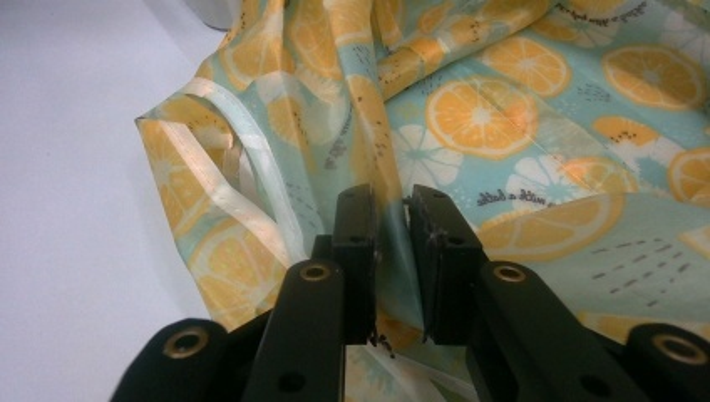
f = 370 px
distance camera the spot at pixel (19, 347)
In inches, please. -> Approx. 5.1 in.
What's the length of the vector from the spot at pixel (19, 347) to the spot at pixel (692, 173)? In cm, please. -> Approx. 28.8 cm.
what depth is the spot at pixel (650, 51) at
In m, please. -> Approx. 0.209 m.
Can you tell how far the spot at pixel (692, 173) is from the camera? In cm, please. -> Approx. 16.9 cm.
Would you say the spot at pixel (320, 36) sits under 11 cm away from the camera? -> No.
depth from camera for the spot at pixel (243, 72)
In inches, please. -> Approx. 5.6 in.
